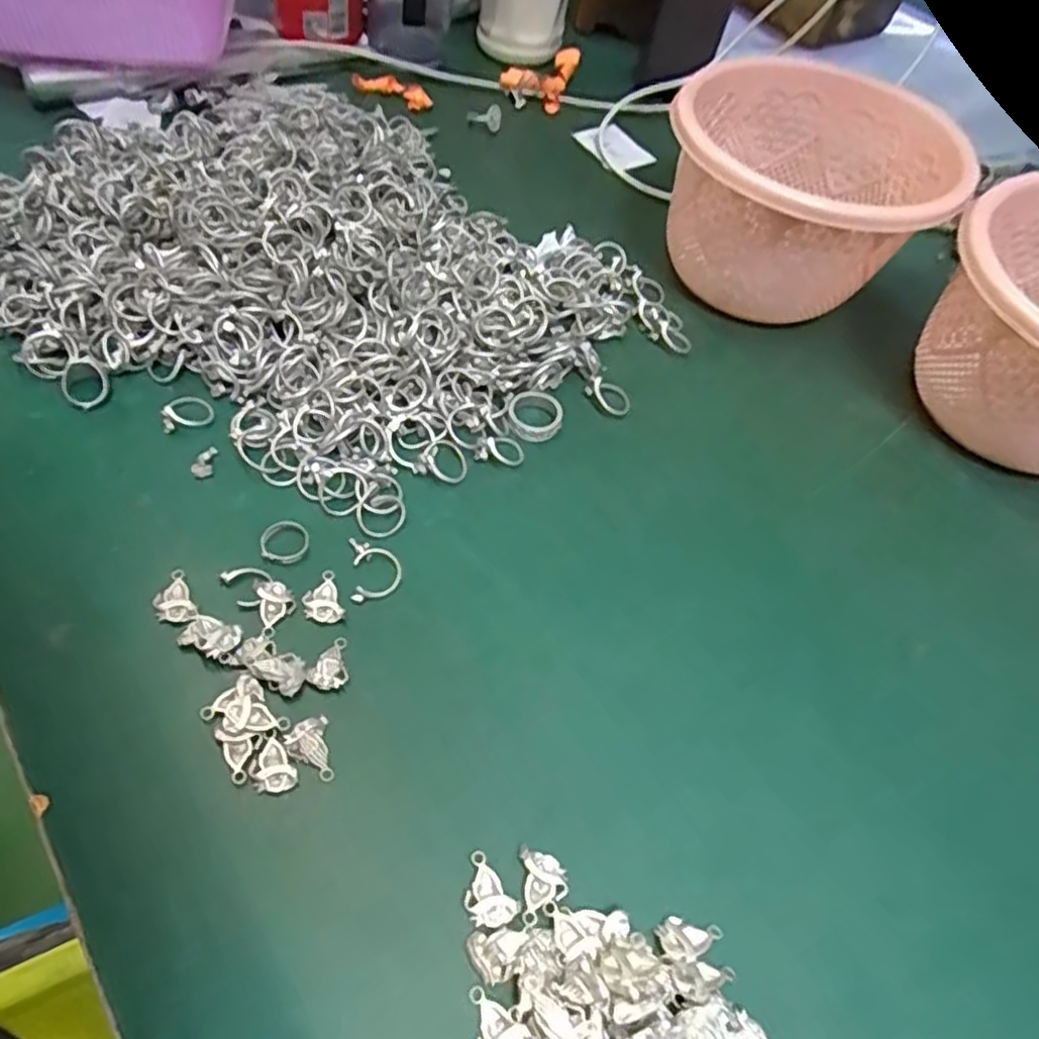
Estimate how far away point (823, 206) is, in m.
0.357
